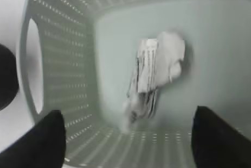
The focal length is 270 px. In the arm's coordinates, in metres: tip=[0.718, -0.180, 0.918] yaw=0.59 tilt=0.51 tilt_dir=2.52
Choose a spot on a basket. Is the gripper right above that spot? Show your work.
Basket: at (54, 34)
Where the gripper would land: (153, 107)
Offset right in the image ≈ -0.073 m
Offset up in the image ≈ 0.060 m
Image right, in the arm's axes = (cos(yaw), sin(yaw)) = (cos(0.59), sin(0.59)) = (0.831, 0.556)
Image up, in the arm's axes = (-sin(yaw), cos(yaw)) = (-0.556, 0.831)
Move = offset right * image right + offset up * image up = -0.073 * (0.831, 0.556) + 0.060 * (-0.556, 0.831) = (-0.094, 0.009) m
New position = tip + move = (0.718, -0.180) + (-0.094, 0.009) = (0.624, -0.171) m
Length of the move = sqrt((-0.094)^2 + 0.009^2) = 0.094 m
Lined up (within 0.02 m)? 0.094 >= 0.02, so no
